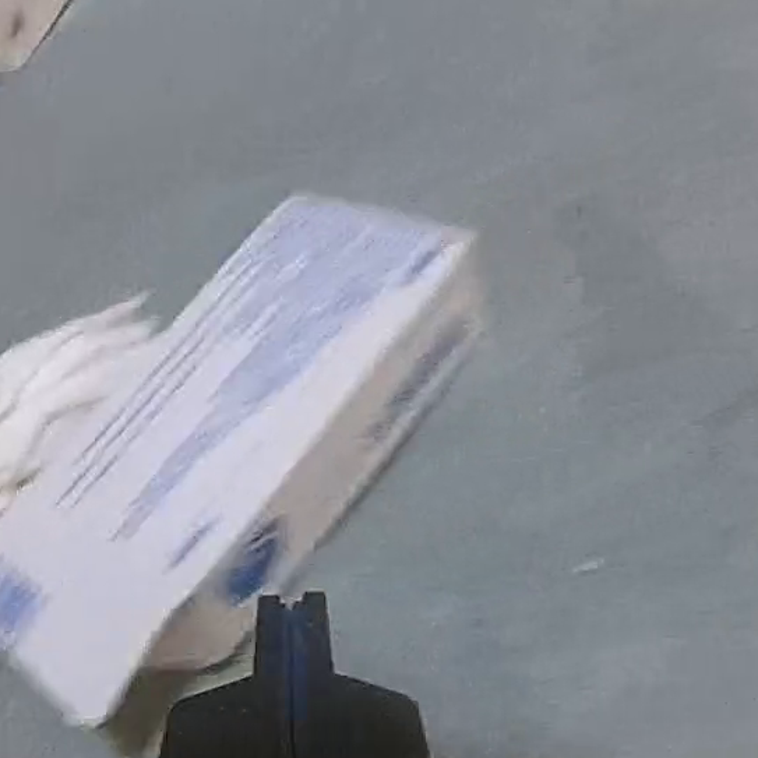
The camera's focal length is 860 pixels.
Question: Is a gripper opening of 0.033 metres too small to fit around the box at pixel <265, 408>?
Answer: Yep

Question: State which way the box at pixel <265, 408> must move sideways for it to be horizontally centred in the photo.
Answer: Right

